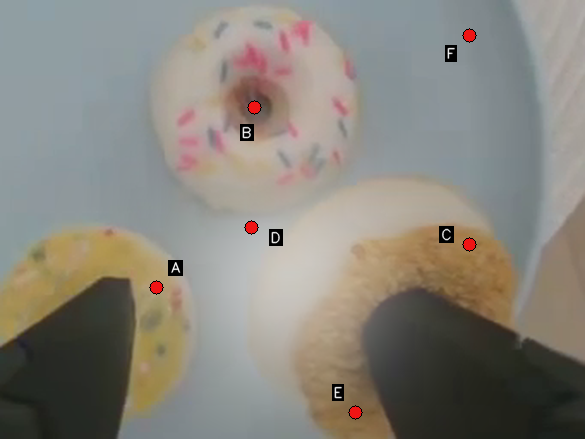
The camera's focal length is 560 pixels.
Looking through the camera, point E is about 101 mm away.
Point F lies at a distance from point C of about 64 mm.
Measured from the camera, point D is 138 mm away.
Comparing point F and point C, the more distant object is point F.
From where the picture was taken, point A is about 121 mm away.
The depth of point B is 126 mm.
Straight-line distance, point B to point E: 67 mm.
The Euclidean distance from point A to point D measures 29 mm.
